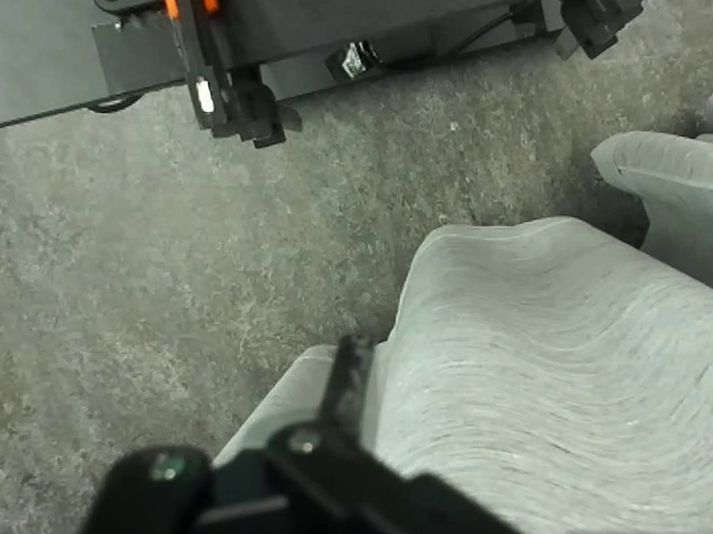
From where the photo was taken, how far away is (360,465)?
0.110 metres

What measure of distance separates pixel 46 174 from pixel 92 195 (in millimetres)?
93

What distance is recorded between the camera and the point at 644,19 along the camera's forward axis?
4.297ft

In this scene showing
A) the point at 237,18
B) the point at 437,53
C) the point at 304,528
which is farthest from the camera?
the point at 437,53

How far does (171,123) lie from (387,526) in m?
1.428

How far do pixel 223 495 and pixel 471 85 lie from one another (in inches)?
51.61

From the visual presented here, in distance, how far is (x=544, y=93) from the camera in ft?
4.407

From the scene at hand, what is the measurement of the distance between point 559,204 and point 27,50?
102.7cm

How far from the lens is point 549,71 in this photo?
133.8 cm

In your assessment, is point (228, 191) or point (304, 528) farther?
point (228, 191)

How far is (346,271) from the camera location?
143.0 centimetres

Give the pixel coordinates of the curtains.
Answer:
[517, 302]

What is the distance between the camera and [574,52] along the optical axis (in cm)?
132.9

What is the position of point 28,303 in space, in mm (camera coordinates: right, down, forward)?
(-606, 67, 1527)

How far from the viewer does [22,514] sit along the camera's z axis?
1567 mm

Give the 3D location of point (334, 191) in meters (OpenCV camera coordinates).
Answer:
(-0.037, -0.136, 1.416)

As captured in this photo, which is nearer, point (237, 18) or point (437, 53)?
point (237, 18)

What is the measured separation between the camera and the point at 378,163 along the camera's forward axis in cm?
139.8
